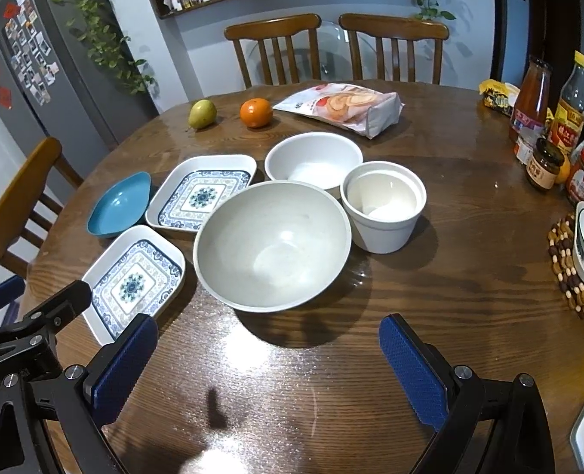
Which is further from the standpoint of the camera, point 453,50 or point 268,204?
point 453,50

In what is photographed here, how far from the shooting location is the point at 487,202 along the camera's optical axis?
11.37 inches

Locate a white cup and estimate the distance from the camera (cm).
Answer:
(384, 205), 27.6 cm

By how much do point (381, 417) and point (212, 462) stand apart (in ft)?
0.489

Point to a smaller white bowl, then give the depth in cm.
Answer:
[313,162], 35.5 cm

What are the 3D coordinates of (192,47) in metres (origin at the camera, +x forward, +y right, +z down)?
(1.140, -0.536, -1.081)

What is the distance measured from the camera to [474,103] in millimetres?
459

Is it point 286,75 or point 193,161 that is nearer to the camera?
point 193,161

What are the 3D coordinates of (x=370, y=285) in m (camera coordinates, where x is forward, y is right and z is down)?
(0.250, 0.078, 0.047)

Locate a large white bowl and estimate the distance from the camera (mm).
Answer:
[272,243], 284 mm

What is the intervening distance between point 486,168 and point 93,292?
612 millimetres

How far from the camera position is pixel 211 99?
2.009 ft

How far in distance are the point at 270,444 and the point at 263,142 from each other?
1.394ft

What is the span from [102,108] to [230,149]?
107.0 cm

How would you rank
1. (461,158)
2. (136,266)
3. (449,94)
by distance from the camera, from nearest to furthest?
(136,266) → (461,158) → (449,94)

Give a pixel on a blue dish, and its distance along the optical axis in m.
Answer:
(121,205), 0.387 m

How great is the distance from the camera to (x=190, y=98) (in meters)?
1.290

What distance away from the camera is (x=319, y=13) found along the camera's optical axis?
38.06 inches

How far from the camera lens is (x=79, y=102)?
79.6 centimetres

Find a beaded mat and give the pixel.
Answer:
[564,275]

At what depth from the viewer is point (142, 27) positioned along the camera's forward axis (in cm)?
87.1

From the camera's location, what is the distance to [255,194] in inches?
10.76
